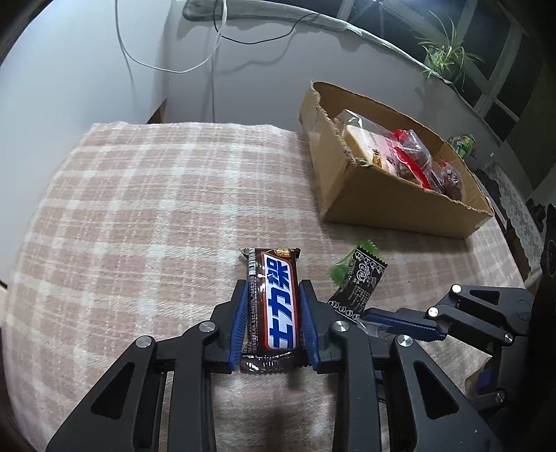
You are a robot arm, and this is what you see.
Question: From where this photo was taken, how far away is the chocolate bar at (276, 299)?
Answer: 4.3 in from the camera.

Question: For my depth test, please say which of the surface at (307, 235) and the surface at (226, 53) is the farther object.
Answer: I think the surface at (226, 53).

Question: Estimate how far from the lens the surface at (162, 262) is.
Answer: 4.9 in or so.

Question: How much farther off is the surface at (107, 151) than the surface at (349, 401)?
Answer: by 4.7 in

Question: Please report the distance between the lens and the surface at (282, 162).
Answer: About 7.9 in.

